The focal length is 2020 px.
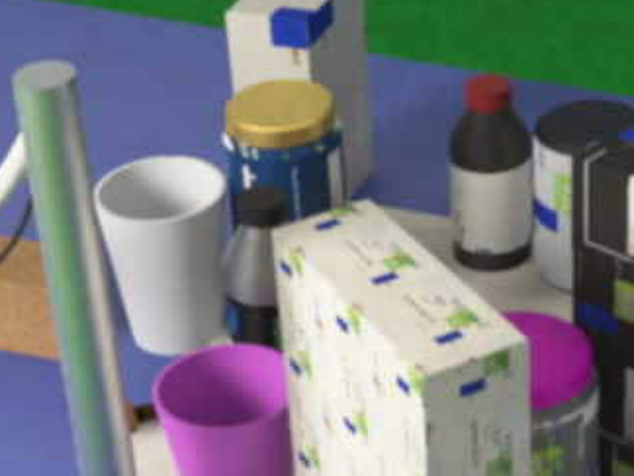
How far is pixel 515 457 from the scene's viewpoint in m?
0.97

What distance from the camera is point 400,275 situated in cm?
99.5

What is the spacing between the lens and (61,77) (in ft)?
3.10

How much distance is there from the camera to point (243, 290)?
1202 mm

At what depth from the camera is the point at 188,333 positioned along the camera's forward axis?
1313 millimetres

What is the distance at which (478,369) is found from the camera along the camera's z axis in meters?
0.93

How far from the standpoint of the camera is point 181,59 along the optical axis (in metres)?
1.70

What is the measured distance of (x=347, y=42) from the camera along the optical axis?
1427mm

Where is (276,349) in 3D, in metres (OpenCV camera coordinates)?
(-0.024, 0.067, 1.219)

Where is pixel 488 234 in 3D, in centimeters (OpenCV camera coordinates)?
(11.4, -0.2, 136.1)

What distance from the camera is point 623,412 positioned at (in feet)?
3.65
